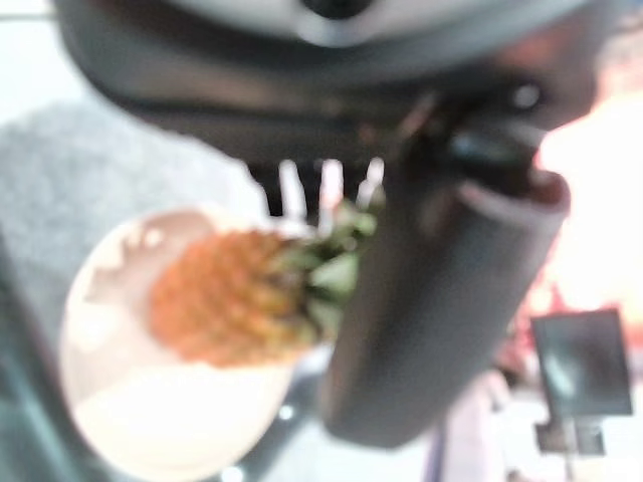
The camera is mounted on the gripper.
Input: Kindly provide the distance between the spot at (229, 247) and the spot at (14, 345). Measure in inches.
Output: Approximately 3.8 in
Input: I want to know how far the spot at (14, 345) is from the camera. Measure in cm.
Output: Approximately 12.2 cm
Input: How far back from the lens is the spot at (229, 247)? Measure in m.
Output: Approximately 0.134 m
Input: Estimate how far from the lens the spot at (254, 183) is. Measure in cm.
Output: Approximately 11.3 cm
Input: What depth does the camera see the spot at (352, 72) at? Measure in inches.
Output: Approximately 1.7 in
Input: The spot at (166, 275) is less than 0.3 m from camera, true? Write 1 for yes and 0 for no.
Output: 1
